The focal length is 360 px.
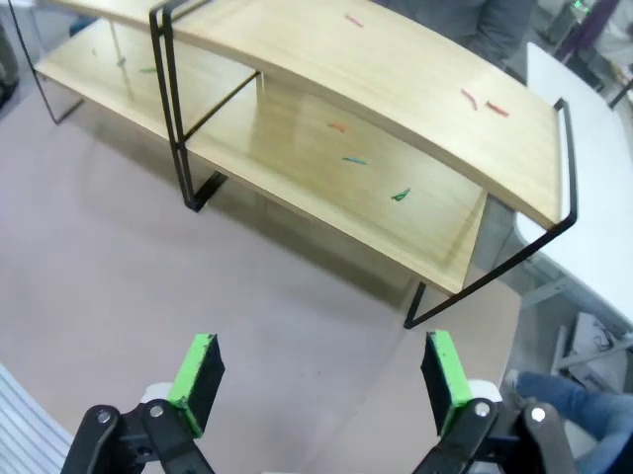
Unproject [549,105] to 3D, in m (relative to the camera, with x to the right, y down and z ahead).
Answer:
(0.278, -0.167, 0.341)

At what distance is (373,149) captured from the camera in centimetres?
48.9

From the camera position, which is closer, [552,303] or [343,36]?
[343,36]

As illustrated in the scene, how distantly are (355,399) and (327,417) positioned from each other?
0.049 meters

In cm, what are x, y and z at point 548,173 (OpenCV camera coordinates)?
(21.6, -6.6, 28.1)

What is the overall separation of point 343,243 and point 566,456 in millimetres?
537

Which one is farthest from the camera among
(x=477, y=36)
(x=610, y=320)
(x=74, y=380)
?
(x=610, y=320)

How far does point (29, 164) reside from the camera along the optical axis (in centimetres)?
54.8

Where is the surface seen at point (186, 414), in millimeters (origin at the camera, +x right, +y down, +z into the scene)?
(-42, 55, 101)

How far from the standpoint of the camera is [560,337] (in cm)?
133.8

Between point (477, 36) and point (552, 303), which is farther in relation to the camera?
point (552, 303)

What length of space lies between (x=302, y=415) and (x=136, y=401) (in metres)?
0.241

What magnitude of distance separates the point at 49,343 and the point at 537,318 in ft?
5.639

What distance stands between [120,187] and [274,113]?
31.3 cm

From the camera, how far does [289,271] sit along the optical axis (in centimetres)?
56.0

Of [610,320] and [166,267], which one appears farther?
[610,320]

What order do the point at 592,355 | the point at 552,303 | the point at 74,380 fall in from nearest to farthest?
the point at 74,380, the point at 592,355, the point at 552,303

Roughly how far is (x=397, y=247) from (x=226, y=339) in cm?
27.5

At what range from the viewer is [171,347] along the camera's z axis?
0.478 m

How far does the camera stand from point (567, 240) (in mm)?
695

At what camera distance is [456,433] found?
0.265 ft

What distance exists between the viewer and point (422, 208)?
0.458 m

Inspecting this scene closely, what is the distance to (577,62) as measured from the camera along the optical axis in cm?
194.7
